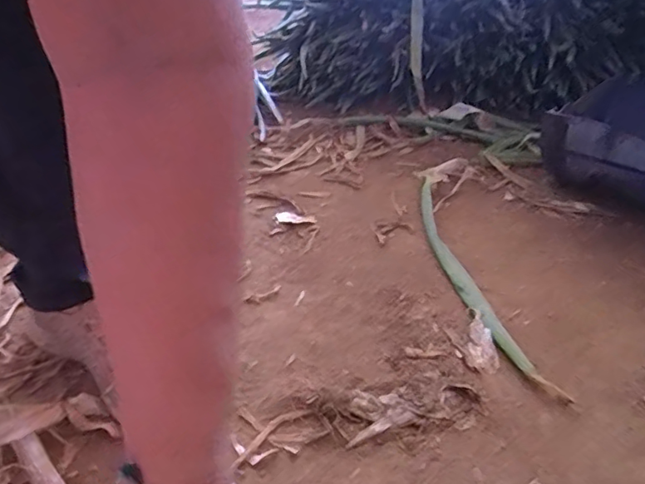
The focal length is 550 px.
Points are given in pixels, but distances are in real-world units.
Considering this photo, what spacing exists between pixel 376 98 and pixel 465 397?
76.5cm

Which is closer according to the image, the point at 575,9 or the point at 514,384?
the point at 514,384

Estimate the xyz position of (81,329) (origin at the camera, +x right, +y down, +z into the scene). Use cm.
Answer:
(-22.0, 8.0, 48.9)

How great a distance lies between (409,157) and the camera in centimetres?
95.8

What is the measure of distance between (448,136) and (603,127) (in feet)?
1.008

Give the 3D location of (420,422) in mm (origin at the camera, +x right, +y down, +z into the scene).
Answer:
(88, 162, 495)

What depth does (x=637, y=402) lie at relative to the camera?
53.3 centimetres

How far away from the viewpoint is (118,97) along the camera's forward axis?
0.214 m

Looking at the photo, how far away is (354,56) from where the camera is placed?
109.9 centimetres

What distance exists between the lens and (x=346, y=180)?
879 millimetres

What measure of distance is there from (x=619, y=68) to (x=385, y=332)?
886 mm

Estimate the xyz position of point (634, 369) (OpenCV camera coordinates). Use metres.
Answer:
(0.314, 0.129, 0.567)

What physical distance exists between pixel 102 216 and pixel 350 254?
50.6 centimetres

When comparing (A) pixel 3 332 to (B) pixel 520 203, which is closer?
(A) pixel 3 332

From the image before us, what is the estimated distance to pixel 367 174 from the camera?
0.905 meters

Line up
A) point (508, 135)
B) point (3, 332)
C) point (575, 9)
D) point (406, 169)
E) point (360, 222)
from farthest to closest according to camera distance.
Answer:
1. point (575, 9)
2. point (508, 135)
3. point (406, 169)
4. point (360, 222)
5. point (3, 332)

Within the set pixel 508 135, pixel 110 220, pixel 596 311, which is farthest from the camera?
pixel 508 135

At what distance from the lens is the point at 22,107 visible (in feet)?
1.382

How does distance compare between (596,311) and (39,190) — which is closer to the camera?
(39,190)

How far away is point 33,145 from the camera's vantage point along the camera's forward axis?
0.432 metres

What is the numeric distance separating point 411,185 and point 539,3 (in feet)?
1.744

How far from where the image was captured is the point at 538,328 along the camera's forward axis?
622 mm

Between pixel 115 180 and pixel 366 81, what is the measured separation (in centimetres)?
98.3
